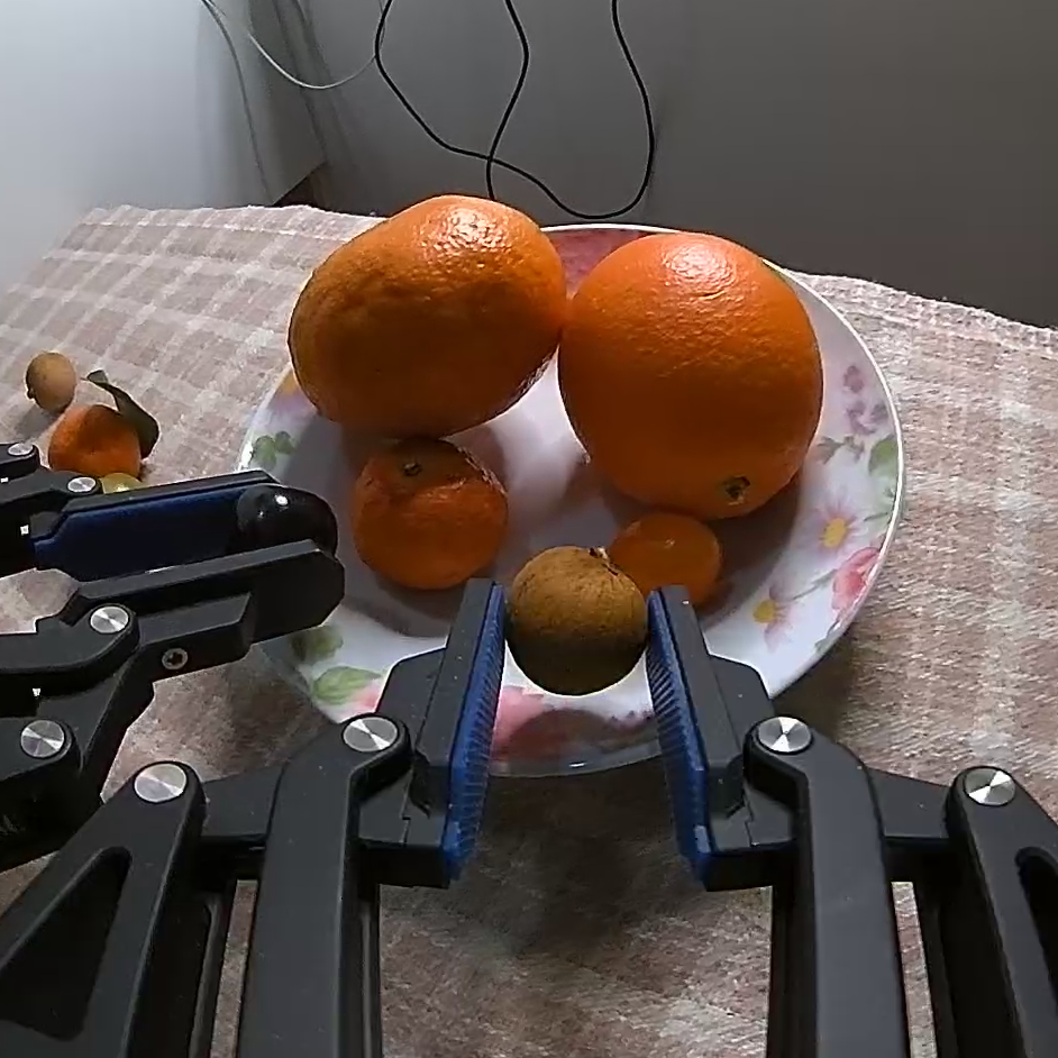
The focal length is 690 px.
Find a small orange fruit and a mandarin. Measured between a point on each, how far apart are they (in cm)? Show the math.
Small orange fruit: pixel (668, 556), depth ≈ 14.9 cm
Mandarin: pixel (429, 512), depth ≈ 15.7 cm
Gap in the image plane ≈ 5.5 cm
Depth gap = 15.7 − 14.9 = 0.8 cm
Distance = √(gap in the image plane² + depth gap²) = √(5.5² + 0.8²) = 5.6 cm
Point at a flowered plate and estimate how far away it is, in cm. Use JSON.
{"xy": [855, 505], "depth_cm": 15.0}
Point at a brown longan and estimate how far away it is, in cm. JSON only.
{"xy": [577, 634], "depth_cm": 11.1}
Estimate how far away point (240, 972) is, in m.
0.113
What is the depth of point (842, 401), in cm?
17.2
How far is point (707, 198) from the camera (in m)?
0.557
